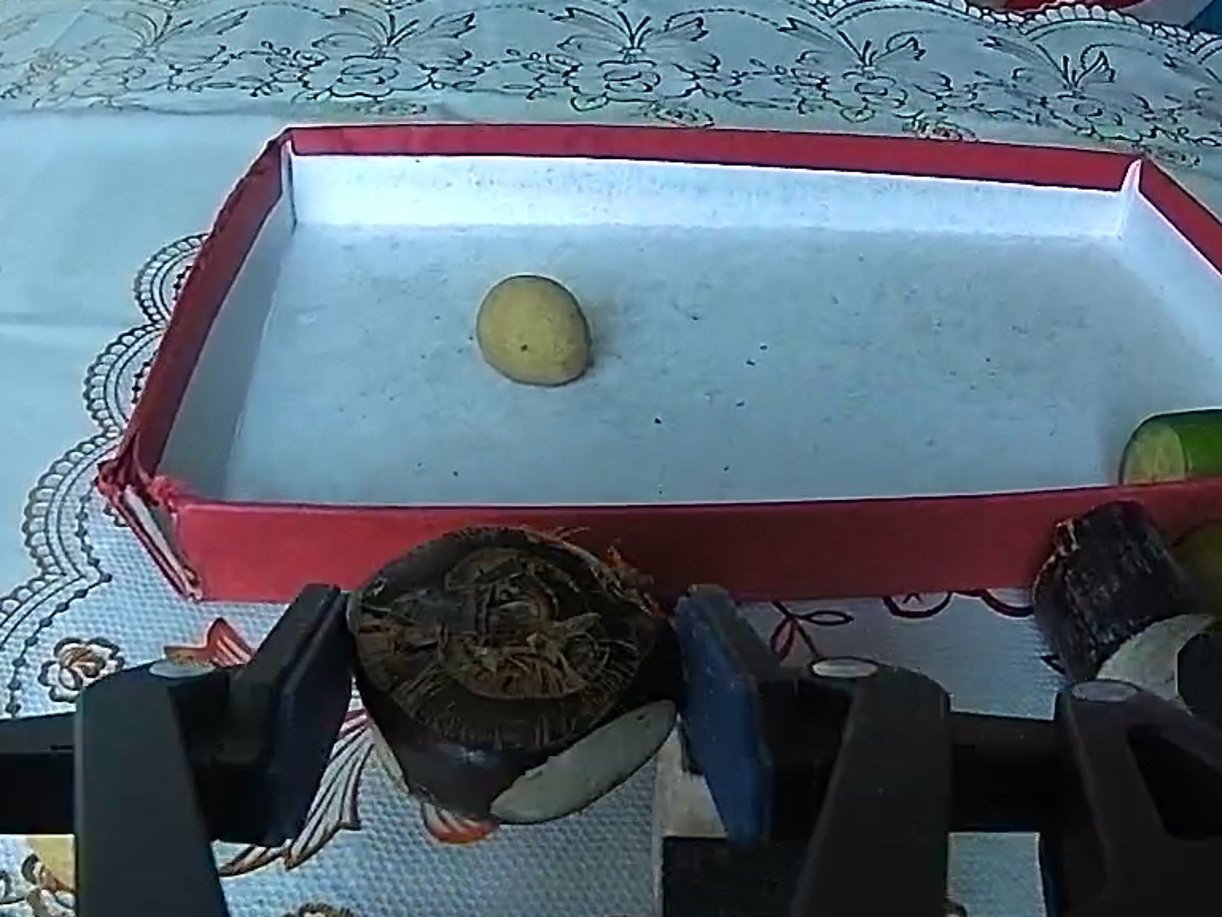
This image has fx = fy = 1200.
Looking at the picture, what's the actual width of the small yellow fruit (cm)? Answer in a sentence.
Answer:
The small yellow fruit is approximately 3.1 centimeters in width.
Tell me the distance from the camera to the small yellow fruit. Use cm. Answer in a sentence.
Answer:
The scene depth at the small yellow fruit is 31.3 centimeters.
